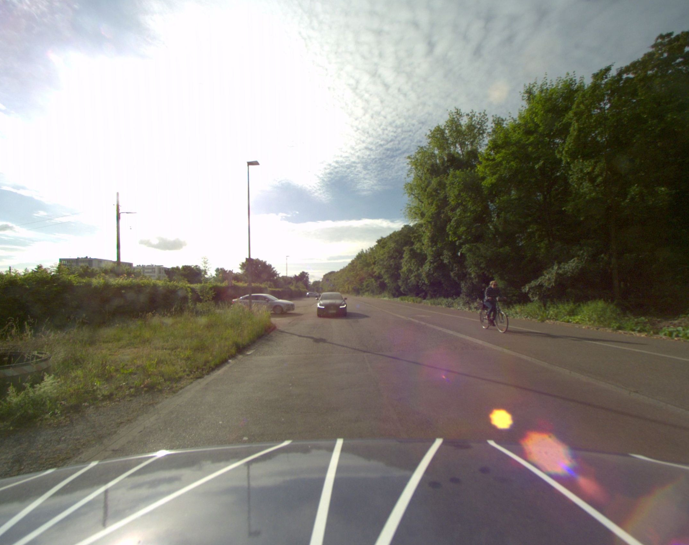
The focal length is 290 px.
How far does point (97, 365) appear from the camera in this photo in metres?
5.53

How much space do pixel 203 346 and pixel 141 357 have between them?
58.4 inches

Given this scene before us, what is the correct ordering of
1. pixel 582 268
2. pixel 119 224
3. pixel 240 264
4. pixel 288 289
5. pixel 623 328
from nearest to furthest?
pixel 623 328, pixel 582 268, pixel 119 224, pixel 288 289, pixel 240 264

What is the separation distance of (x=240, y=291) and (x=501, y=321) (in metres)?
24.9

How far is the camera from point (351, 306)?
22.0 meters

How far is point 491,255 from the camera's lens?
1581 cm

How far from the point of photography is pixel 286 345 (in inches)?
361

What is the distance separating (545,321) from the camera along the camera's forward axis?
30.6ft

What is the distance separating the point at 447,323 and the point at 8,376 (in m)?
10.5

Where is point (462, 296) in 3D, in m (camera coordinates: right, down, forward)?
(8.02, 1.68, 20.05)

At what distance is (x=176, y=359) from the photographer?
262 inches

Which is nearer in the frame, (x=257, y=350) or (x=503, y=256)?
(x=257, y=350)

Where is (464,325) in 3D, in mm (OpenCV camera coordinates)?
(3740, 1676, 9125)

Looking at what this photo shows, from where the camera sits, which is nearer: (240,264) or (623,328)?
(623,328)

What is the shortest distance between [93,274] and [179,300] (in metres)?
27.2

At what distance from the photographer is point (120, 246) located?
19.4m

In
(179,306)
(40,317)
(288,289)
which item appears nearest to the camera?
(40,317)

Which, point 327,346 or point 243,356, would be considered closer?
point 243,356

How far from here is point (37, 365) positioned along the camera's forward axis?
422cm

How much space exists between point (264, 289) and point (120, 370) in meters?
34.1

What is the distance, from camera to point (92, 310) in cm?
1157

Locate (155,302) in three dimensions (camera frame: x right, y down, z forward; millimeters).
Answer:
(-10189, 1630, 15632)

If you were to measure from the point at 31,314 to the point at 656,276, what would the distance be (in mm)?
22979
